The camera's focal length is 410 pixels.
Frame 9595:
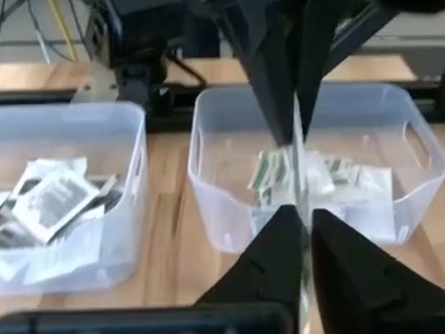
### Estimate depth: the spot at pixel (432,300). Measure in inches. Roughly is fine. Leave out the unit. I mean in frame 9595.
2

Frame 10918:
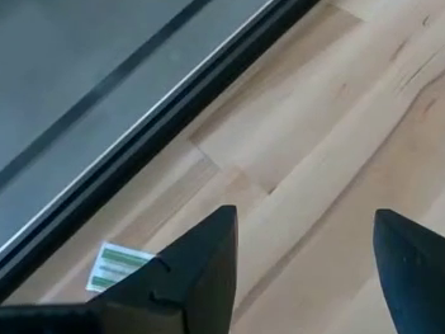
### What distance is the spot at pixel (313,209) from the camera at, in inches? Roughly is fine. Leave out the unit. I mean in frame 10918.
11

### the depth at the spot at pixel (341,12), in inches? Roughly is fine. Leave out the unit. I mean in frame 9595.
6

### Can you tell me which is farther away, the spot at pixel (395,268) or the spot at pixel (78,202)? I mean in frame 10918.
spot at pixel (78,202)

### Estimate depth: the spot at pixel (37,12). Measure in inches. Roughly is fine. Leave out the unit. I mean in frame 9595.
121

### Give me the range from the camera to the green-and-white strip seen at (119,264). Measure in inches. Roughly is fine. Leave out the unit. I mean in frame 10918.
12

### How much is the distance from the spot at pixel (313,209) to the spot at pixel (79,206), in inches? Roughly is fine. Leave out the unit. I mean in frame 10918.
7

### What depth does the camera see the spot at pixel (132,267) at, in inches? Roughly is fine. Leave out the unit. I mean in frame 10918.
12

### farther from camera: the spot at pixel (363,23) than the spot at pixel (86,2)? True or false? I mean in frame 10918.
false

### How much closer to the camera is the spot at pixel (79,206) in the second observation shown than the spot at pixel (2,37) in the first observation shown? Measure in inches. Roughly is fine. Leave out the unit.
96

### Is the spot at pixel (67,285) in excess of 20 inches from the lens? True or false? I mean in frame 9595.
false

